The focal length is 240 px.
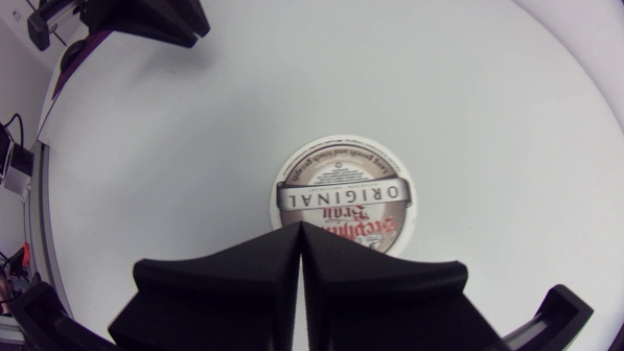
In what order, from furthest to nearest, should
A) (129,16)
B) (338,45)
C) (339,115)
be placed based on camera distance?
(338,45) > (339,115) > (129,16)

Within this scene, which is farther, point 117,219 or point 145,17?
point 117,219

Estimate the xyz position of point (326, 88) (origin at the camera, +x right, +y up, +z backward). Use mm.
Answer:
(12, 72, -187)

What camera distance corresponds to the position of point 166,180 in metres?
0.18

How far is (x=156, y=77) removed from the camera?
0.23m

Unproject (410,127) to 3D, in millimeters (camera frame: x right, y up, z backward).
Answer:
(75, 35, -168)

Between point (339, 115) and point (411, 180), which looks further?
point (339, 115)

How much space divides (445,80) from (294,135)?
145 mm

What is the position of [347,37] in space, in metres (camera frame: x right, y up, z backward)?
(0.036, 0.136, -0.205)

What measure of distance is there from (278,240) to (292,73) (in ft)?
0.51

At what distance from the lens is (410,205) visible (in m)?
0.15

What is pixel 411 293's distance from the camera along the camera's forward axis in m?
0.05

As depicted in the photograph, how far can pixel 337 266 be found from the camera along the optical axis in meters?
0.07

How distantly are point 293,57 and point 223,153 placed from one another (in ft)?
0.36

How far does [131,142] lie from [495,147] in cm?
34.9

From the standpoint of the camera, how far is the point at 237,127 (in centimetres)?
18.5

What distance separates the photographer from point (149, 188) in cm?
17.8

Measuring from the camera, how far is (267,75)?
0.20 metres

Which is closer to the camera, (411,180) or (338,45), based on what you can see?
(411,180)

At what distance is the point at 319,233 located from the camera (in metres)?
0.10

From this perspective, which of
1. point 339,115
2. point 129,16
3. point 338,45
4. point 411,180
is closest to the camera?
point 129,16

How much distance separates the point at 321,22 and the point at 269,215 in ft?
0.67

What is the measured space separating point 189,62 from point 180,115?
0.251 ft
